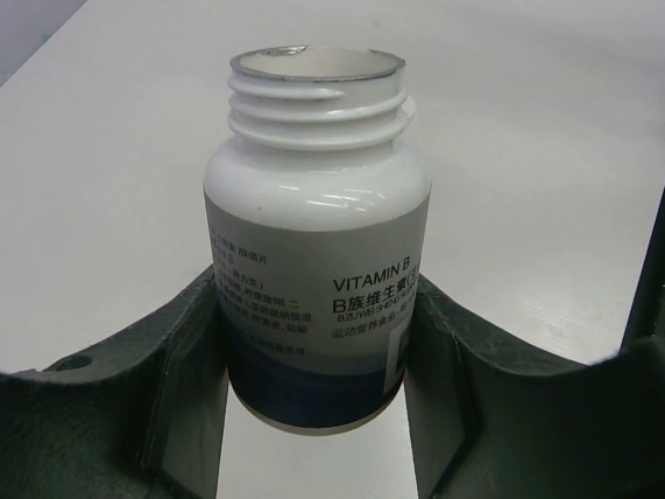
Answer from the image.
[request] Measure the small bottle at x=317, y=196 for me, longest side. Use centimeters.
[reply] 9.0 cm.
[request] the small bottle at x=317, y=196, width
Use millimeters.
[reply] 45 mm.
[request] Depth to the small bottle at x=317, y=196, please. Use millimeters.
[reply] 82 mm.
